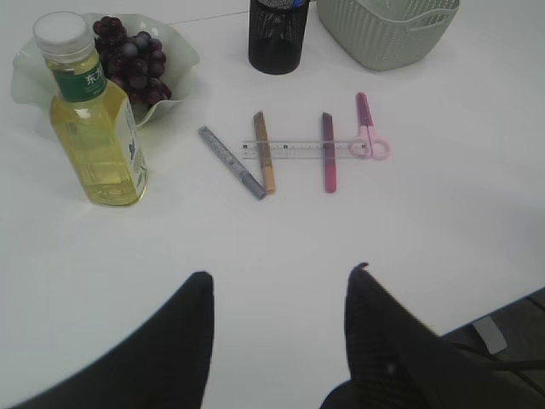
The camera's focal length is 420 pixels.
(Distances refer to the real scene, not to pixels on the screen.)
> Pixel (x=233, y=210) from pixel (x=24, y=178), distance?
Estimated: 23.9 centimetres.
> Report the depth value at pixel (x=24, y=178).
Looks like 47.8 centimetres.
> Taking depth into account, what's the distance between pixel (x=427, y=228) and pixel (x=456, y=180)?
Best guess: 9.2 centimetres.
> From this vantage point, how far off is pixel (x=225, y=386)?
Estimated at 37.4 centimetres.
